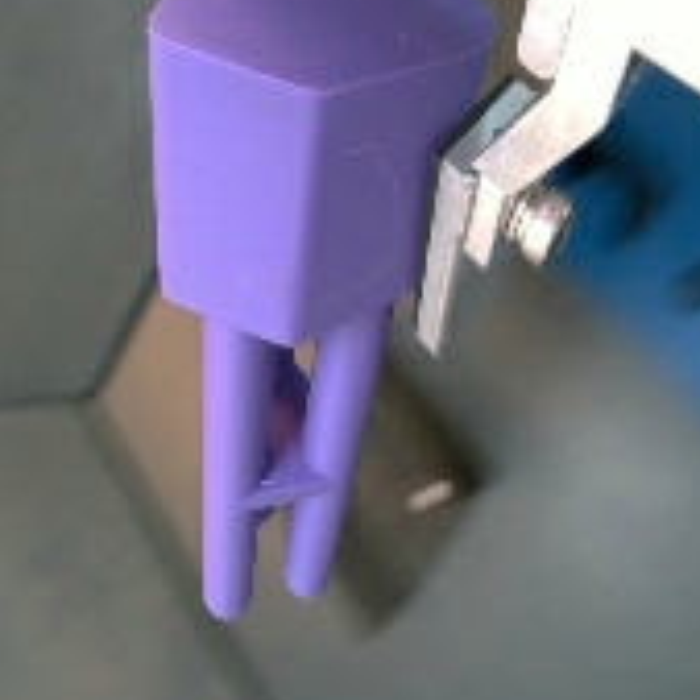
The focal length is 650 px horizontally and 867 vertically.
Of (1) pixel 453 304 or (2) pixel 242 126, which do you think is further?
(1) pixel 453 304

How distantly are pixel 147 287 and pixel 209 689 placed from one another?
252 mm

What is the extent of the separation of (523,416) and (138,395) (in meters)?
0.33

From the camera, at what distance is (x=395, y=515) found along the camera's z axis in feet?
1.45

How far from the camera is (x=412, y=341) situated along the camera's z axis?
44.6 cm

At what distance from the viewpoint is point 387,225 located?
4.63 inches

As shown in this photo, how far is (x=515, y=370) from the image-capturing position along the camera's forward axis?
16.34 inches

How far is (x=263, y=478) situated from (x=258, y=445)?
13 millimetres

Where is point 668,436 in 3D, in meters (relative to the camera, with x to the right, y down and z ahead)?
(0.181, 0.037, 0.377)

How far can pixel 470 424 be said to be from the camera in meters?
0.43

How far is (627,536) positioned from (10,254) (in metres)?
0.48

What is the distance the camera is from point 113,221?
0.52m

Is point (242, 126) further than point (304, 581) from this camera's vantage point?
No

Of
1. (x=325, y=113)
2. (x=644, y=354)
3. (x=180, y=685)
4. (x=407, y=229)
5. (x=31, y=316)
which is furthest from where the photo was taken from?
(x=31, y=316)

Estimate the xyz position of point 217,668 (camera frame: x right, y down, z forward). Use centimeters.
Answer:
(-10.3, 18.5, 49.7)

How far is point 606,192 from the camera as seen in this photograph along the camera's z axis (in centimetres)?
34.5

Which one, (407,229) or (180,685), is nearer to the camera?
(407,229)

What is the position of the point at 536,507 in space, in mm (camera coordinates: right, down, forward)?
(115, 73, 410)

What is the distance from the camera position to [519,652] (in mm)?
413

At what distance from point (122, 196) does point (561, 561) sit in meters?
0.39

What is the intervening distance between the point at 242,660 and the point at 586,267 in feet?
1.12

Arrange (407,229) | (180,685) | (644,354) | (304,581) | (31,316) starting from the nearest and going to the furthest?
(407,229) < (304,581) < (644,354) < (180,685) < (31,316)

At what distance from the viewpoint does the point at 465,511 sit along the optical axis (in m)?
0.43
